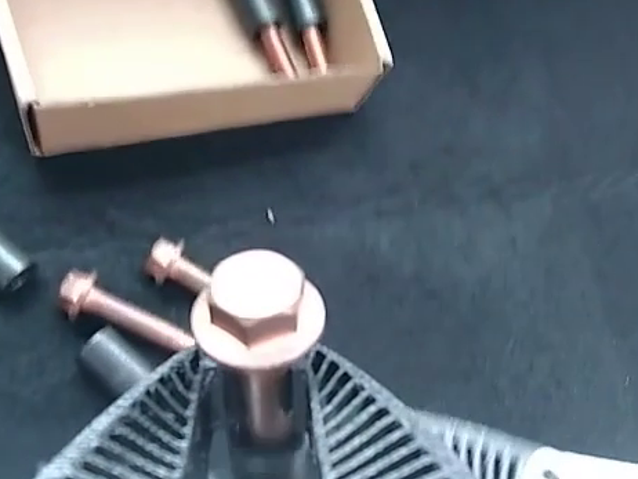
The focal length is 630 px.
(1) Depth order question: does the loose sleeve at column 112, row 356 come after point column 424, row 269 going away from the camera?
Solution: No
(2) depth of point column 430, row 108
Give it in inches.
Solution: I'd estimate 12.9in.
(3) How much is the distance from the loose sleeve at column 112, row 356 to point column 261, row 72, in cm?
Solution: About 13.5cm apart.
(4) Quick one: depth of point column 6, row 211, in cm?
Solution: 23.4cm, roughly.
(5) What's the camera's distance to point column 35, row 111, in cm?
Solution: The camera is 20.8cm from point column 35, row 111.
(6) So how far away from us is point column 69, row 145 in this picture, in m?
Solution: 0.240m.
